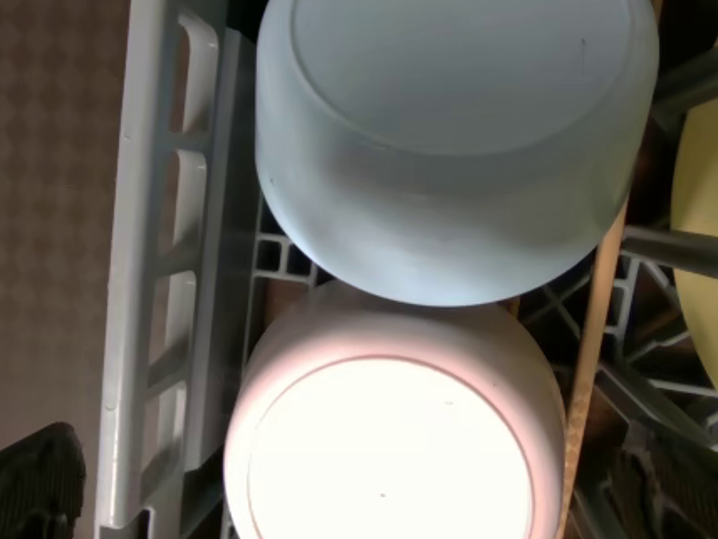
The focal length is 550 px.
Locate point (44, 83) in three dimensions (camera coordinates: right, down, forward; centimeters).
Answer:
(-15.1, -8.9, 25.4)

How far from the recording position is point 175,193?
7.19 inches

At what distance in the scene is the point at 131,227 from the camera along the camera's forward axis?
0.151 m

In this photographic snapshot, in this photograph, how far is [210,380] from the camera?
0.205 metres

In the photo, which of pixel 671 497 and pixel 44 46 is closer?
pixel 671 497

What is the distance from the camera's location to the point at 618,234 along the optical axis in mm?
205

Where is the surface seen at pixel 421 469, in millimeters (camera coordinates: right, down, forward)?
(17, 55, 151)

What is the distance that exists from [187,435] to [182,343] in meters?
0.037

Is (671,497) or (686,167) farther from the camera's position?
(686,167)

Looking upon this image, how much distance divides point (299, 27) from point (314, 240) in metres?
0.055

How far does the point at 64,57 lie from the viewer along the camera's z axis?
0.823 ft

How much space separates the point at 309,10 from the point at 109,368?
4.47 inches

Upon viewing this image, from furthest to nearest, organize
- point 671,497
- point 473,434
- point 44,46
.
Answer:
point 44,46, point 473,434, point 671,497

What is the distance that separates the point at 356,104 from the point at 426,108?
17mm

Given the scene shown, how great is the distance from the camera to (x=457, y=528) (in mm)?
151

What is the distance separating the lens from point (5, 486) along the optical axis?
71 mm

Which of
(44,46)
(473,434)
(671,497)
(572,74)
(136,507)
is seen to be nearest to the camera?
(671,497)

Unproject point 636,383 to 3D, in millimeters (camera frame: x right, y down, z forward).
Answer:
(96, 39, 190)

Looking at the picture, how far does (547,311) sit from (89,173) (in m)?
0.216

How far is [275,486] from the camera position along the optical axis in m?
0.157

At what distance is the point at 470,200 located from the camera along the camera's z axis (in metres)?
0.129

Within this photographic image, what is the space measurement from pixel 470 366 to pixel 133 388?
0.098 meters

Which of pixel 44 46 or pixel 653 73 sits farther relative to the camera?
pixel 44 46
